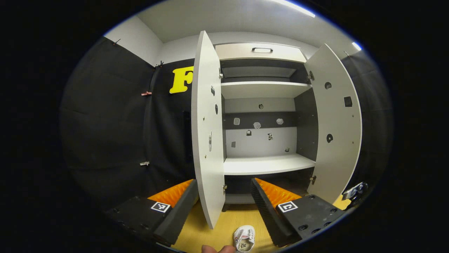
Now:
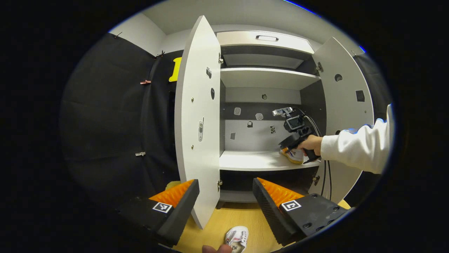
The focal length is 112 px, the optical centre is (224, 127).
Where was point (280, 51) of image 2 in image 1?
[274, 62]
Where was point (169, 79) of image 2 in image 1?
[170, 91]
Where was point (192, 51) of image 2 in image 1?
[200, 72]
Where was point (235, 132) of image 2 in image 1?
[236, 141]
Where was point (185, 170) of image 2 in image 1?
[201, 178]
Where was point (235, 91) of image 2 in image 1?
[233, 102]
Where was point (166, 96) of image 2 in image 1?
[167, 108]
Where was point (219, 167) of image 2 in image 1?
[224, 172]
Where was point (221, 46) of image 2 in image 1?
[220, 60]
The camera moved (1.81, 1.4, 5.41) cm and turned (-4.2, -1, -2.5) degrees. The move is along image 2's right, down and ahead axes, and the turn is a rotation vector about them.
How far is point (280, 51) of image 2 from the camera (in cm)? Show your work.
Match in image 1: (274, 62)
Lens distortion: too large to triangulate
Depth ≈ 38.3 cm
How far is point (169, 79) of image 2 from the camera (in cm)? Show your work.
Match in image 1: (170, 91)
Lens distortion: too large to triangulate
Depth ≈ 86.0 cm
